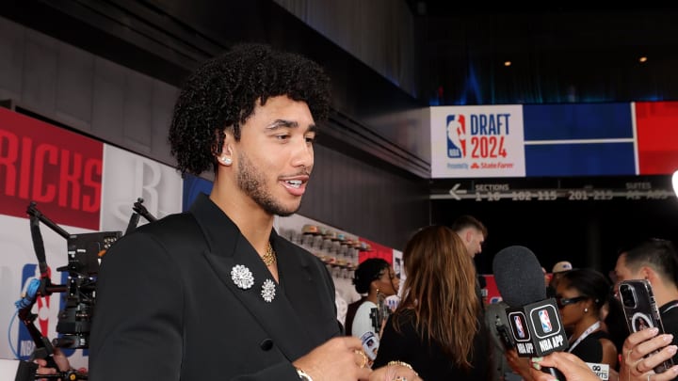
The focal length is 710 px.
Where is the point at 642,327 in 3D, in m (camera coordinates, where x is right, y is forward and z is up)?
(0.73, 1.71, -0.33)

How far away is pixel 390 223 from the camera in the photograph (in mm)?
9414

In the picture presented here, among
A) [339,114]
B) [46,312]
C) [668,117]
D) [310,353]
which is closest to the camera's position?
[310,353]

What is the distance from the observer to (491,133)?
993 cm

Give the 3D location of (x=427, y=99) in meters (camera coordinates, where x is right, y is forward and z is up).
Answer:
(1.29, 10.33, 1.34)

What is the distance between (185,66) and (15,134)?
1576 mm

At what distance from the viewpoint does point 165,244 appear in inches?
47.8

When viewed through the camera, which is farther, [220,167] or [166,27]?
[166,27]

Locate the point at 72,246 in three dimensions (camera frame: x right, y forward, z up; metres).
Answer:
(-0.97, 2.56, -0.20)

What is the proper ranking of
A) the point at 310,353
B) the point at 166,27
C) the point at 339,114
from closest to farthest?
the point at 310,353 < the point at 166,27 < the point at 339,114

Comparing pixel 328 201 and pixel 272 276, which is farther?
pixel 328 201

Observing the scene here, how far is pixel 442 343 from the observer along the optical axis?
98.9 inches

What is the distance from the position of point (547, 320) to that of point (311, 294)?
0.47 meters

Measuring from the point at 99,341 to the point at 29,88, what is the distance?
339 centimetres

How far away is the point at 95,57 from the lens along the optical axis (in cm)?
465

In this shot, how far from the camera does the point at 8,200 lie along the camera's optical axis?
355 centimetres

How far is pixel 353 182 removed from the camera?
27.6 feet

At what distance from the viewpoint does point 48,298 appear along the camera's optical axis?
12.3 ft

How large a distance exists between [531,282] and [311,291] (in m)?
0.44

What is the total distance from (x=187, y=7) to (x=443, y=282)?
3.34m

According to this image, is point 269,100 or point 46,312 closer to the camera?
point 269,100

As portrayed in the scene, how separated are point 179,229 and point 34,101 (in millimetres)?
3224

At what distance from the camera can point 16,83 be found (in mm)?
3980
